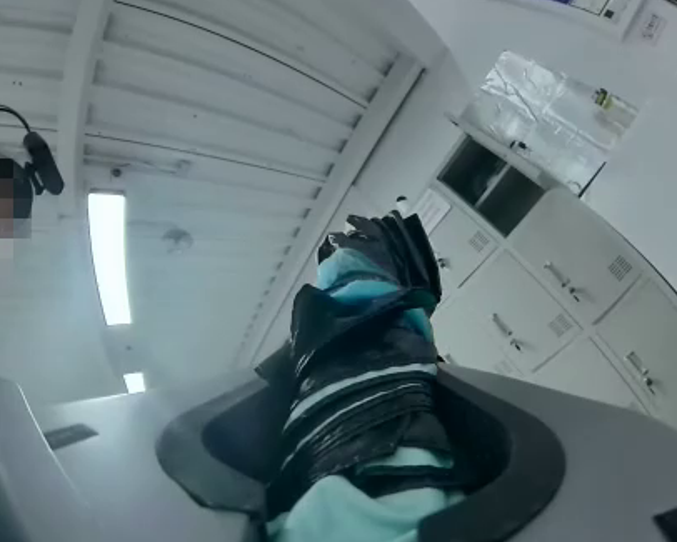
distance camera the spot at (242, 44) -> 1.07 m
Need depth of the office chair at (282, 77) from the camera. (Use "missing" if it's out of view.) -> missing
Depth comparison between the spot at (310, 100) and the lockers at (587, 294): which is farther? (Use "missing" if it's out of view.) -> The spot at (310, 100)
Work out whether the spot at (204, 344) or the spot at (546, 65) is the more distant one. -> The spot at (204, 344)
